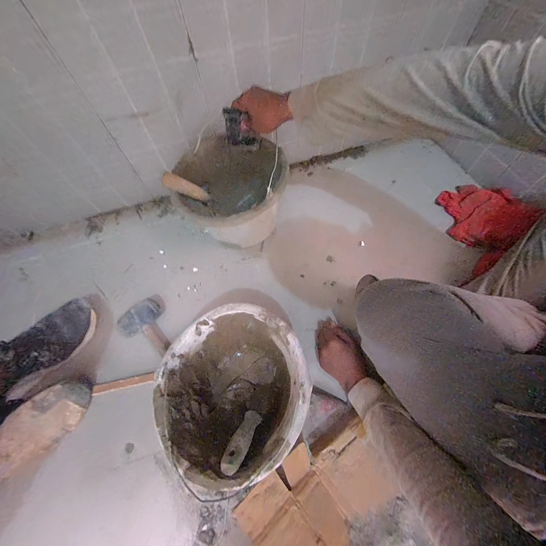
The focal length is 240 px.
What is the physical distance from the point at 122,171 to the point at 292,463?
83.7cm

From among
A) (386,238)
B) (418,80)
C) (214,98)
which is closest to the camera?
(418,80)

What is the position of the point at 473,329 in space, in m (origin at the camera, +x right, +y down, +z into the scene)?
(0.338, 0.096, 0.398)

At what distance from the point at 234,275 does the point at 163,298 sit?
0.198 m

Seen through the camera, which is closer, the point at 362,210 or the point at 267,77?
the point at 267,77

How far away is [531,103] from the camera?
222mm

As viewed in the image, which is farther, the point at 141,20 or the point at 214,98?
the point at 214,98

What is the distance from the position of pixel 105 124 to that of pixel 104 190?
206mm

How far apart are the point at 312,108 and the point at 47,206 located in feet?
2.641

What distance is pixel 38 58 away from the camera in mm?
458

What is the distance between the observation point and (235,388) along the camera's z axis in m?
0.511

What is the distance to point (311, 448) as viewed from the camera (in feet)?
1.491

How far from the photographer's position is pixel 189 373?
45.1 centimetres

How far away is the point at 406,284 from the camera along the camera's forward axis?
452 mm

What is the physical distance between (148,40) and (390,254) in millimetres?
740

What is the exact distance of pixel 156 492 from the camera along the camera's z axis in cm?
68.7

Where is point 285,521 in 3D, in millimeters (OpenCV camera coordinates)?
(21, 402, 383)

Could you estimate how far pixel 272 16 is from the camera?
0.512m

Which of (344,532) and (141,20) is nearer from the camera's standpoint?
(344,532)

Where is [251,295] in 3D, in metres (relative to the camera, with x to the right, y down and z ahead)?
(-0.055, 0.059, 0.620)

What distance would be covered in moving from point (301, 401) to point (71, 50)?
0.771 metres

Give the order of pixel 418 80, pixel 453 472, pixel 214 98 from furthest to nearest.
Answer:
1. pixel 214 98
2. pixel 453 472
3. pixel 418 80

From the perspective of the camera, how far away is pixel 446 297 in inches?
16.90
